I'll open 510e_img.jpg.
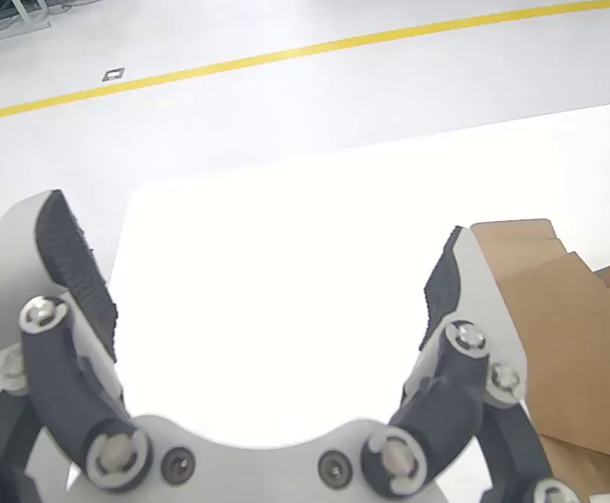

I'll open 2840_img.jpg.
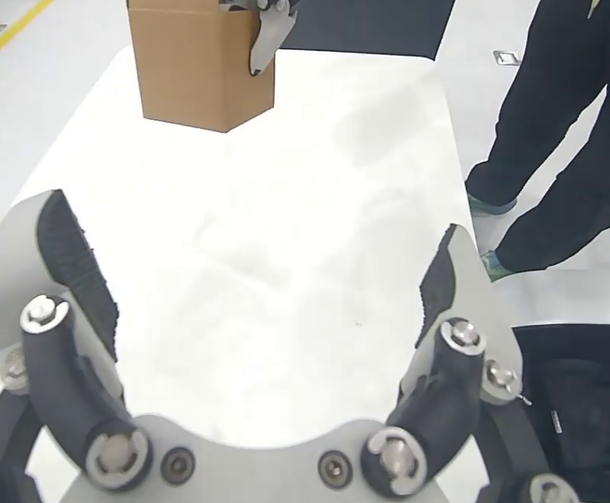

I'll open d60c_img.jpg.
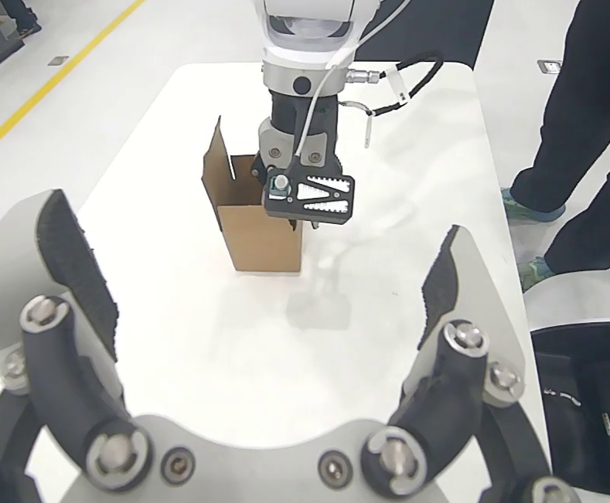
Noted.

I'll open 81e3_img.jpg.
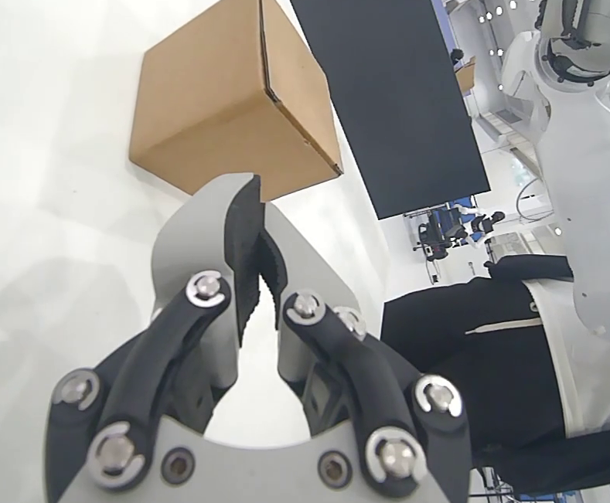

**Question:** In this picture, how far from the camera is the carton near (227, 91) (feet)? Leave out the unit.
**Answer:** 0.5

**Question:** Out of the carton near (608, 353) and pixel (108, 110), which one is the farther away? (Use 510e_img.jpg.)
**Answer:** pixel (108, 110)

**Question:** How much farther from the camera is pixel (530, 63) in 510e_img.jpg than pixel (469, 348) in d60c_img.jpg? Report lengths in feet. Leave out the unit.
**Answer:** 5.0

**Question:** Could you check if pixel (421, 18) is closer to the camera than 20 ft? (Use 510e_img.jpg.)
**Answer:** yes

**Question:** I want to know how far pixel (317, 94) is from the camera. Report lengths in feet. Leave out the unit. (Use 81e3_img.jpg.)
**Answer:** 0.7

